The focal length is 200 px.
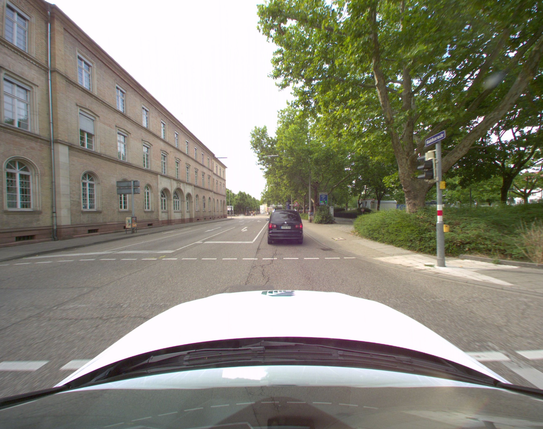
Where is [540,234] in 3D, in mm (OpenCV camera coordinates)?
(8089, 623, 6206)

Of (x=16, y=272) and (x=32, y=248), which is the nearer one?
(x=16, y=272)

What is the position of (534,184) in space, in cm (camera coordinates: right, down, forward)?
(2974, -329, 2329)

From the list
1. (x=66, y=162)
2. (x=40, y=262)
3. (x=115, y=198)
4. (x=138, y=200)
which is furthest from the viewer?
(x=138, y=200)

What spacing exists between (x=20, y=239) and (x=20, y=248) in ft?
3.97

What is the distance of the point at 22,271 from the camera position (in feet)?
19.5

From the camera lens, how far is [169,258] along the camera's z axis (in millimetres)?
7253

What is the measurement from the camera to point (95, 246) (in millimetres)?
11020

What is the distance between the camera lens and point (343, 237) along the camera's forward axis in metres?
11.7

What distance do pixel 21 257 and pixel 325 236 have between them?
1402 centimetres

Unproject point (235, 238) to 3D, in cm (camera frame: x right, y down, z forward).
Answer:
(-245, 152, 1261)

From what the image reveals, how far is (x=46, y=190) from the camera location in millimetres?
11840

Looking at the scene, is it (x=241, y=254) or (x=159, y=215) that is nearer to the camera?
(x=241, y=254)

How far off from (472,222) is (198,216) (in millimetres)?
33814

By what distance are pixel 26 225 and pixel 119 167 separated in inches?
300

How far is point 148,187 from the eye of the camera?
2121 centimetres

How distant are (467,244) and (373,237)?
3.85 metres

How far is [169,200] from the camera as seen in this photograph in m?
25.1

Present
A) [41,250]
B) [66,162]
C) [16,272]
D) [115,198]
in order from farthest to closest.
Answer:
[115,198] → [66,162] → [41,250] → [16,272]

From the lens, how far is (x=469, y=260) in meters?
5.84

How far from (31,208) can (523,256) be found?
21.1m

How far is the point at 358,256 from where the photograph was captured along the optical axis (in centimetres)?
719
